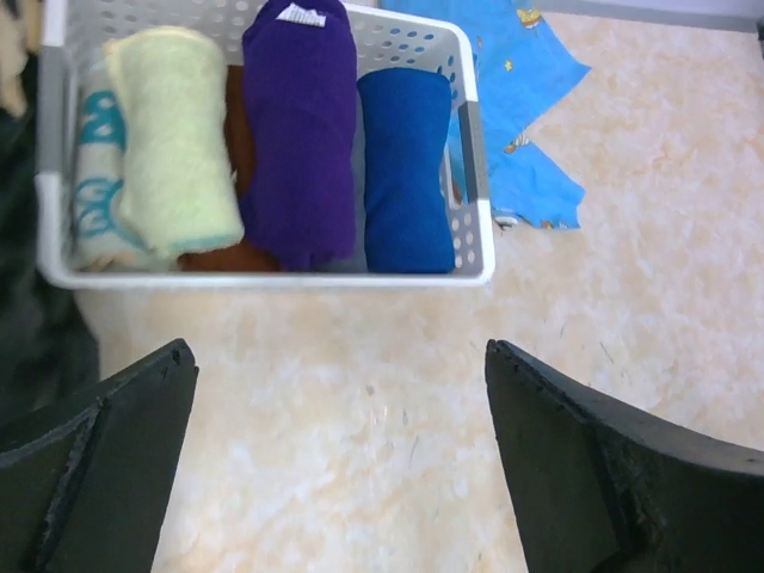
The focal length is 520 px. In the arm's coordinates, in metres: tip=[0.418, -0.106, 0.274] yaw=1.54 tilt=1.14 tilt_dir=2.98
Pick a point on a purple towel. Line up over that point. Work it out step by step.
Purple towel: pixel (297, 205)
Where the gripper would land: (242, 394)
Error right in the picture ≈ 0.016 m
Error up in the picture ≈ 0.108 m
Picture right, in the arm's axes = (cos(yaw), sin(yaw)) = (cos(1.54), sin(1.54)) = (0.031, 1.000)
Picture up, in the arm's axes = (-sin(yaw), cos(yaw)) = (-1.000, 0.031)
Move = error right × picture right + error up × picture up = 0.016 × (0.031, 1.000) + 0.108 × (-1.000, 0.031) = (-0.108, 0.019) m
Goal = tip + move = (0.418, -0.106) + (-0.108, 0.019) = (0.310, -0.087) m
Distance to move = √((-0.108)² + 0.019²) = 0.110 m
Lined up to begin with (within 0.02 m)? 0.110 ≥ 0.02, so no
